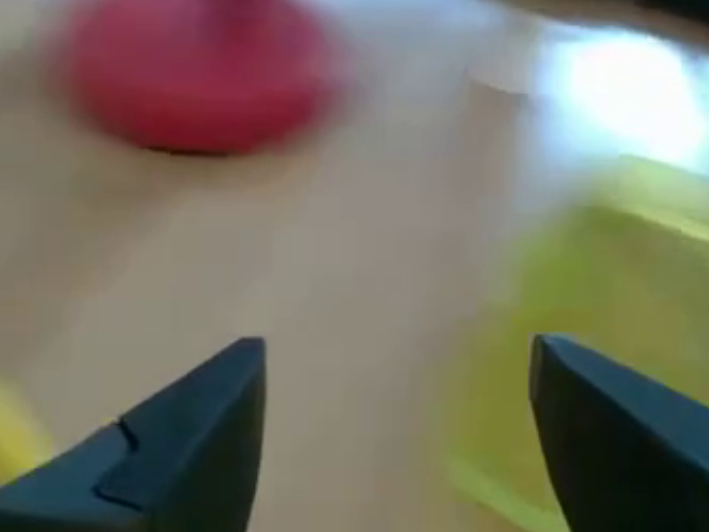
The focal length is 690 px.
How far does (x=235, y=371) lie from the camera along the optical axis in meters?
0.09

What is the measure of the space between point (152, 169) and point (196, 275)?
6.7cm

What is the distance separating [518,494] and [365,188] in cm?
15.7

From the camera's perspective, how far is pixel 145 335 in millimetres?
252

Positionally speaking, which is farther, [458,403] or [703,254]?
[703,254]

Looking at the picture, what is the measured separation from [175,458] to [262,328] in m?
0.20

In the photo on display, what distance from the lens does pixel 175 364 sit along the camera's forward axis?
247 mm

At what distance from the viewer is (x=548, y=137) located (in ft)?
1.31

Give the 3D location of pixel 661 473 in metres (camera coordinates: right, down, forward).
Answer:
(0.031, 0.021, 0.072)

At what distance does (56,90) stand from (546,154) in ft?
0.86

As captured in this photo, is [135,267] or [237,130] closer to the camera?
[135,267]

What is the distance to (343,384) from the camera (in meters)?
0.26

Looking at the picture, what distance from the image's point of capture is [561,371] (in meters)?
0.10

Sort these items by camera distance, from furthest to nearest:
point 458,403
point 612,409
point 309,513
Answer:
point 458,403 > point 309,513 > point 612,409

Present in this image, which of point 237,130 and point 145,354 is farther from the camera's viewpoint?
point 237,130

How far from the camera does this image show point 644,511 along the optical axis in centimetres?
7.6

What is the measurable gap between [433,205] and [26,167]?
189 mm

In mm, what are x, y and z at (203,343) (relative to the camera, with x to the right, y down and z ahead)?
(-57, 29, 256)

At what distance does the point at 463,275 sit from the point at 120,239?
0.15m

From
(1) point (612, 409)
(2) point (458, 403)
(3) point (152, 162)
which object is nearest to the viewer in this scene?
(1) point (612, 409)

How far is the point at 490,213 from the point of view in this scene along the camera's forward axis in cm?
34.3

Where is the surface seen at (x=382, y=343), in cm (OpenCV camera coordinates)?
(1.0, 3.1, 27.5)

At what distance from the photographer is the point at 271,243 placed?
29.7cm
